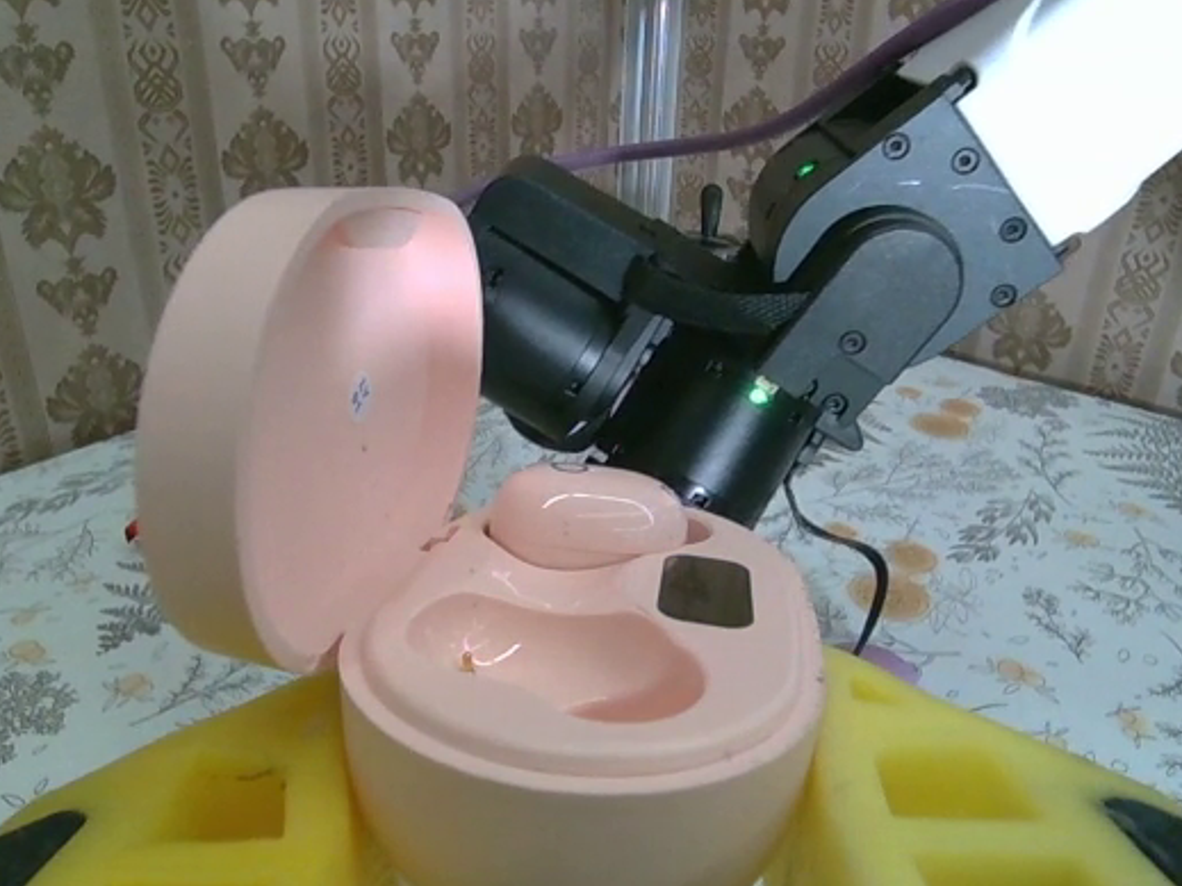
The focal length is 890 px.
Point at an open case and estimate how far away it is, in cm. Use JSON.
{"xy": [568, 745], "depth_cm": 5.7}
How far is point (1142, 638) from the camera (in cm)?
41.9
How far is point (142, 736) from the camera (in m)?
0.35
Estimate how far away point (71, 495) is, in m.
0.51
